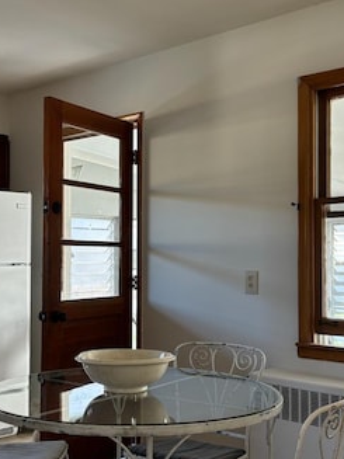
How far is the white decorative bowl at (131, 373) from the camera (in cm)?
220.7
